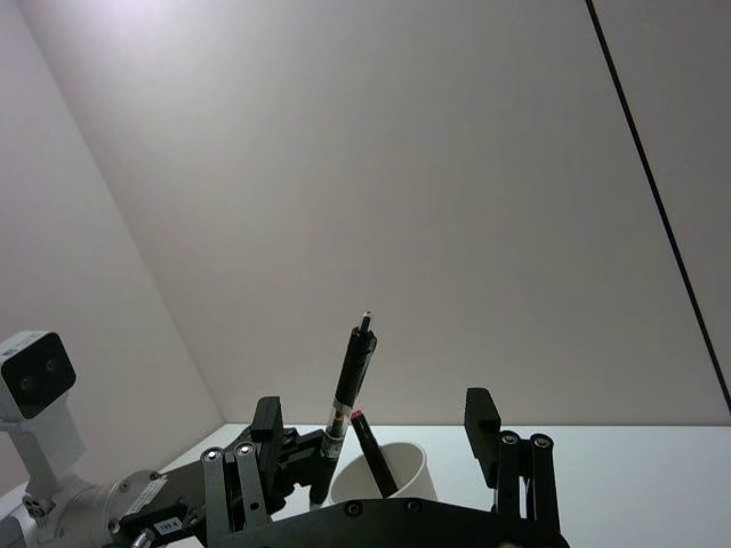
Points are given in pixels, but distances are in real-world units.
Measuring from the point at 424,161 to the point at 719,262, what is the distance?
294mm

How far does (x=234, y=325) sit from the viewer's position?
34.57 inches

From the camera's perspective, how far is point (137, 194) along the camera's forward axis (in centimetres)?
91.8

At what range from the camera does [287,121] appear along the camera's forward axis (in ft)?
2.014

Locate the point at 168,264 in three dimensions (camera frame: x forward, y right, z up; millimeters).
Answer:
(948, -409, 22)

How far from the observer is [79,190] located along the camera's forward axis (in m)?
0.884

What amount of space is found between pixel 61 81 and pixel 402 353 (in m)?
0.911

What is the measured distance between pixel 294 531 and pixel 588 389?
1.541 feet

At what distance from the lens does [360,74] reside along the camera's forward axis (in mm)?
524

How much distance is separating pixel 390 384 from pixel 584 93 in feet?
1.506

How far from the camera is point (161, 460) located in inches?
37.03

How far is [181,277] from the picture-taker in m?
0.939

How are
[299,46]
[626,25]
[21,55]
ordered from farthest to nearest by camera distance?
[21,55], [299,46], [626,25]

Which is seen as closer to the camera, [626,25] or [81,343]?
[626,25]

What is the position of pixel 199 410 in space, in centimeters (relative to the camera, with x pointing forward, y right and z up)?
(101.7, -36.9, -30.9)

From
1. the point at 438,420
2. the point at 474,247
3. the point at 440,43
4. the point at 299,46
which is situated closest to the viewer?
the point at 440,43

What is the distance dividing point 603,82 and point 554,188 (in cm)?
10.0

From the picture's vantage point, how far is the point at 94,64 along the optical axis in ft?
2.739

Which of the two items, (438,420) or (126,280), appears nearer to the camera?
(438,420)

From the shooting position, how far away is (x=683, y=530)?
1.134 feet

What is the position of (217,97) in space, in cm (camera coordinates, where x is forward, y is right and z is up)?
(67.4, -21.8, 26.7)

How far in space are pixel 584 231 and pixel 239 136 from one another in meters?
0.497

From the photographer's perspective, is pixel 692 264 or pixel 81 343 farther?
pixel 81 343
